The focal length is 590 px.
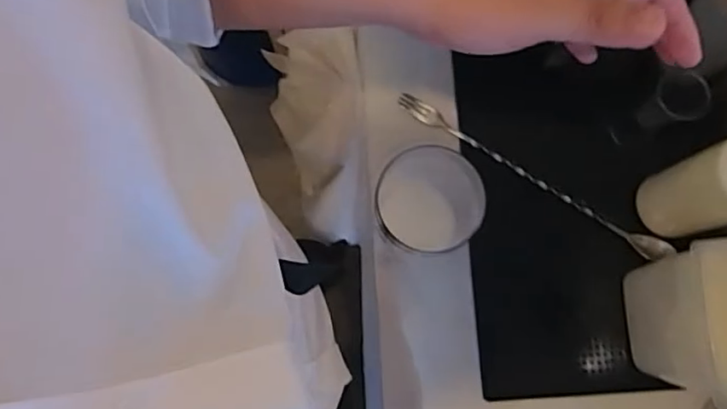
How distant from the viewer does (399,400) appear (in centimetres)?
58.1

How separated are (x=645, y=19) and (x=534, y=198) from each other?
1.122 ft

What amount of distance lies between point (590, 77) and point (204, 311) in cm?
50.2

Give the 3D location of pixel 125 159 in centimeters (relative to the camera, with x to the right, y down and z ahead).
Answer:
(-8.0, -1.5, 19.9)

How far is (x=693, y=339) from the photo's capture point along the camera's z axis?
0.461 meters

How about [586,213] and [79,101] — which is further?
[586,213]

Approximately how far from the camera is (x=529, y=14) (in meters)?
0.305

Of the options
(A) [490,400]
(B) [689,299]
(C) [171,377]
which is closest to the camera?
(C) [171,377]

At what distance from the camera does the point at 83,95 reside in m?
0.190

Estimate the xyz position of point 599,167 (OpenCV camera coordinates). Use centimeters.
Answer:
(24.8, -3.9, 62.3)

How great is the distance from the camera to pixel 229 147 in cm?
25.6

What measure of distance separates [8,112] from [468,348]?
48.4 centimetres

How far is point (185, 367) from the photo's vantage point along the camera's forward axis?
0.204 meters

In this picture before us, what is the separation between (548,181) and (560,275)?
0.099 m

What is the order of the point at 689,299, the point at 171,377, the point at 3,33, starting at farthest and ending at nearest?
the point at 689,299 → the point at 171,377 → the point at 3,33

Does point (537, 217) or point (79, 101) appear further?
point (537, 217)

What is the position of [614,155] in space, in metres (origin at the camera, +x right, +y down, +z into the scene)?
(0.263, -0.051, 0.622)

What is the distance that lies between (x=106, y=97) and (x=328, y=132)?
0.445 meters

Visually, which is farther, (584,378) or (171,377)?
(584,378)

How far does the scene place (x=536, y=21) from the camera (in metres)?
0.305

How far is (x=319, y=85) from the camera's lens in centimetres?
65.3

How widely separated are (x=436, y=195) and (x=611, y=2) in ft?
0.933

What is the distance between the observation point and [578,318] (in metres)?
0.590
